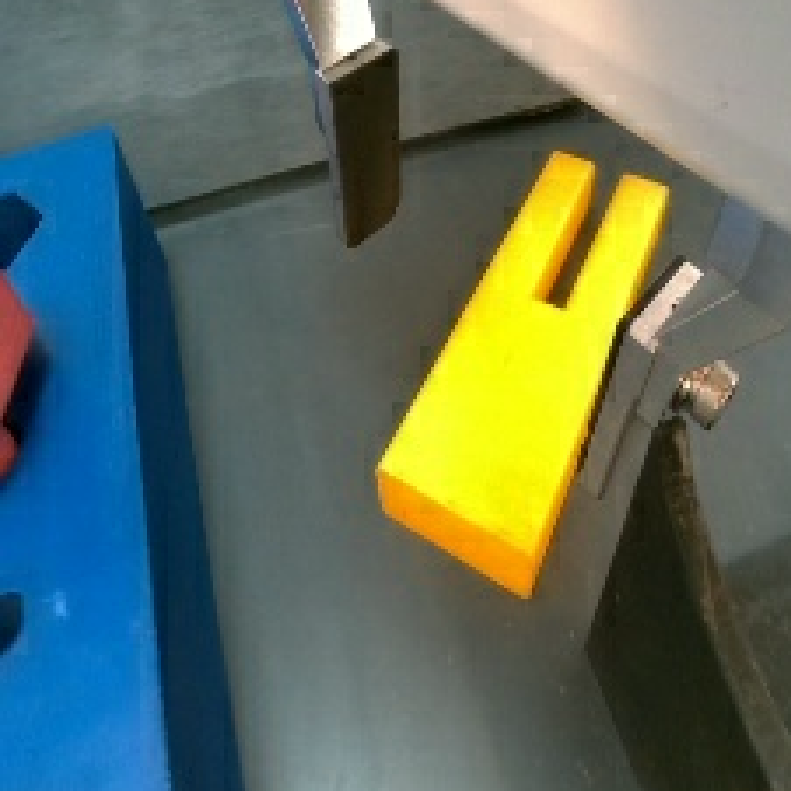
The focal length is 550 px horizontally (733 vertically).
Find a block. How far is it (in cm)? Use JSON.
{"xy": [484, 460], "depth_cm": 16.7}
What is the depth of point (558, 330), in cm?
19.2
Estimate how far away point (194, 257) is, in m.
0.254
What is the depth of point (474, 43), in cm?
27.8
